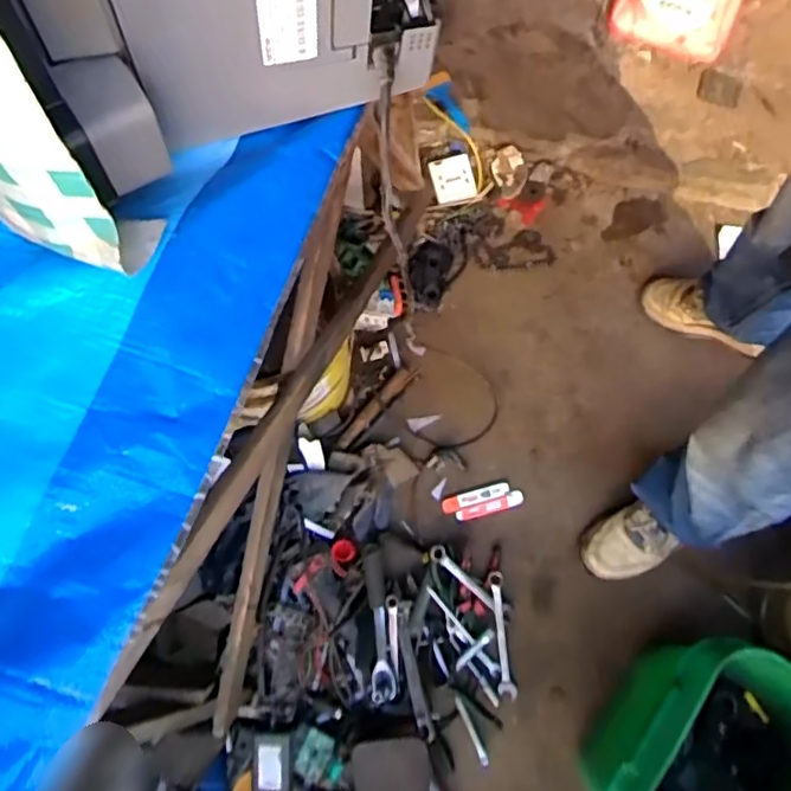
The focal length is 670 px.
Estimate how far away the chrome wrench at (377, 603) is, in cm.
108.1
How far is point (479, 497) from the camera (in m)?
1.16
